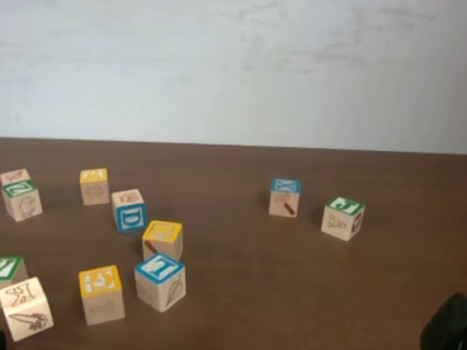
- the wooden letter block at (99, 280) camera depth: 32.9 cm
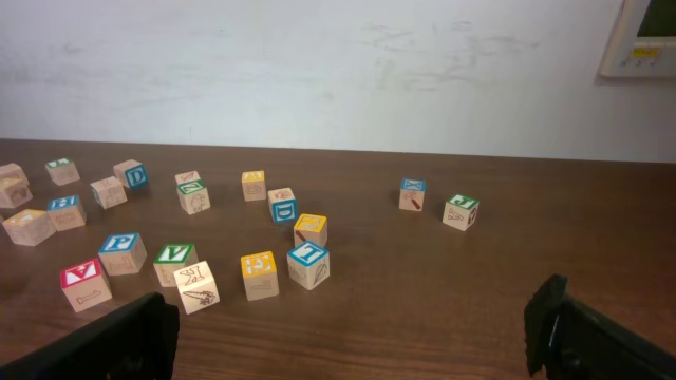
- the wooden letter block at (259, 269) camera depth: 32.2 cm
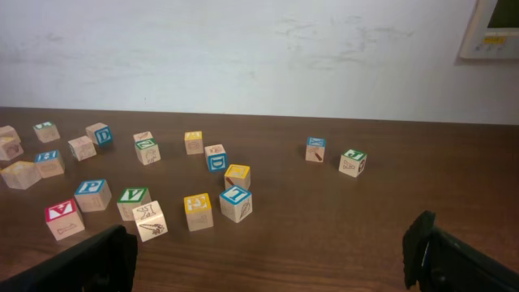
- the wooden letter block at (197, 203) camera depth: 32.7 cm
